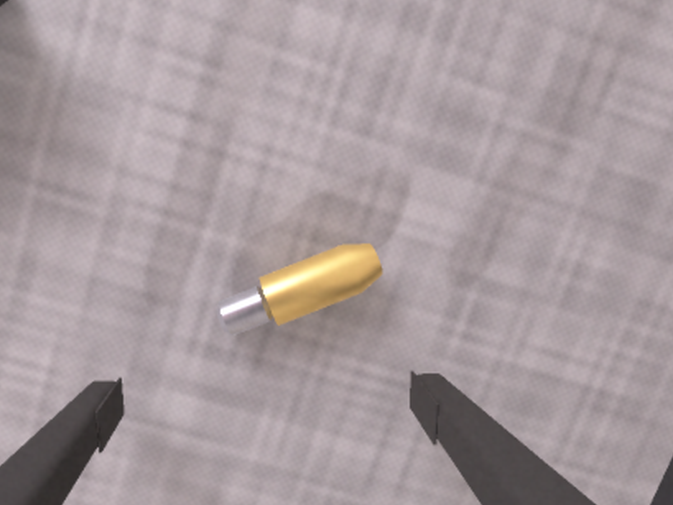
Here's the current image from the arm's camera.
Please report the distance between the lens and the plug at (x=301, y=288). Use mm.
approximately 117mm
Depth to point (x=611, y=142), please. Use mm.
approximately 142mm
How distant is the plug at (x=301, y=288) from point (x=120, y=303)? Use mm.
approximately 52mm
Is point (x=588, y=477) less than 70mm away from where the picture was taken? (yes/no)
no
Give the depth of point (x=566, y=254) relative to the camera. Use mm.
approximately 145mm
If you measured from the camera, would point (x=584, y=369) or point (x=120, y=303) be closer?
point (x=120, y=303)
How far off is point (x=117, y=51) from whoever took this picture? Use mm.
approximately 113mm
What's the straight distance from point (x=594, y=124) over to point (x=584, y=369)? Use mm.
approximately 72mm
